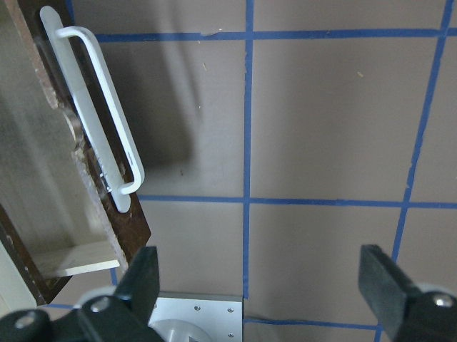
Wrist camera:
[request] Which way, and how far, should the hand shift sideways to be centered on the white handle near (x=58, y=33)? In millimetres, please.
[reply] Left: 171mm
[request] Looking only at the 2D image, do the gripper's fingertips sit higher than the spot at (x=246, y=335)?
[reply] Yes
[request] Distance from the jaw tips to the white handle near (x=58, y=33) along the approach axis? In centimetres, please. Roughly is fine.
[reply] Approximately 16cm
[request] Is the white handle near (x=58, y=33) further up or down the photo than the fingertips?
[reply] Up
